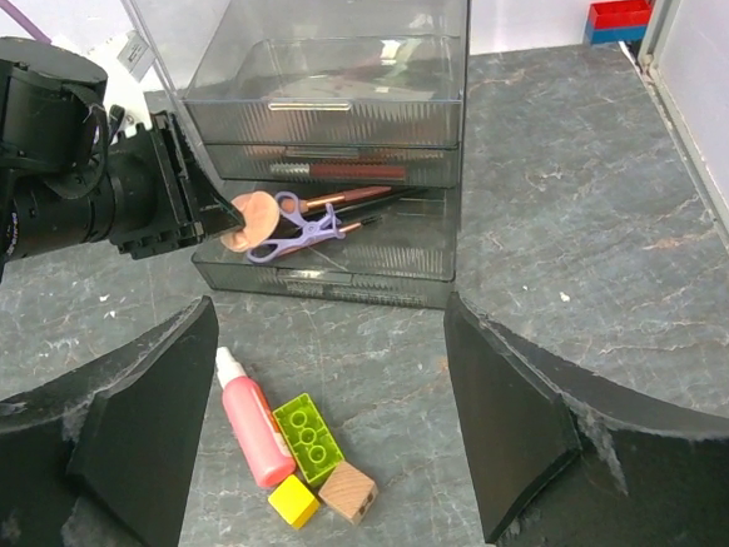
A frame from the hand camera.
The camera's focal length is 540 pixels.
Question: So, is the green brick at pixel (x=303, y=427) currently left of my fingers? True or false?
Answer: True

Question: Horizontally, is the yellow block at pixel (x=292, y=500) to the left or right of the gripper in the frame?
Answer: left

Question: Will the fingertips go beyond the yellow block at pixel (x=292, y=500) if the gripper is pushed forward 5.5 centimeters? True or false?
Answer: True

